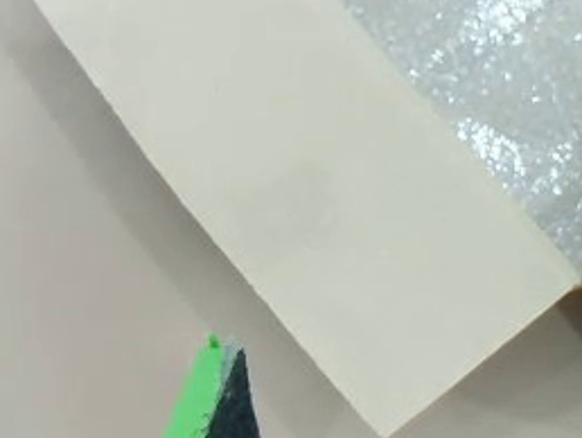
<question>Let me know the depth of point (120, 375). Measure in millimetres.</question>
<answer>441 millimetres.</answer>
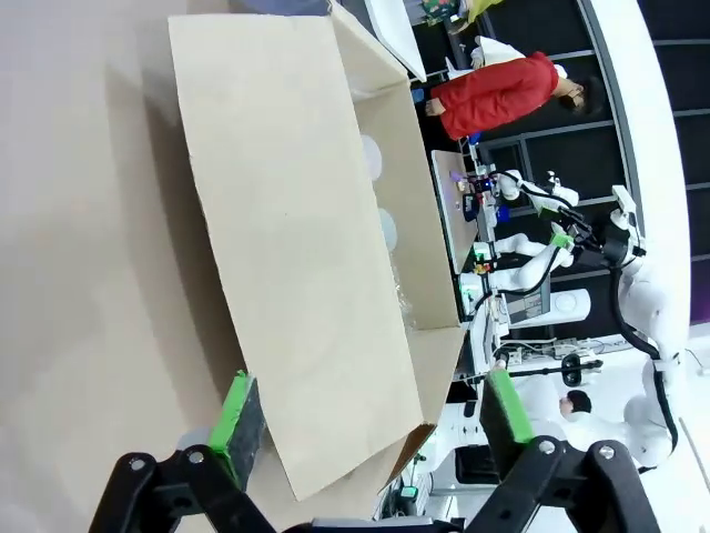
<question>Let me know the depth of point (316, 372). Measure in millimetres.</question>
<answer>259 millimetres.</answer>
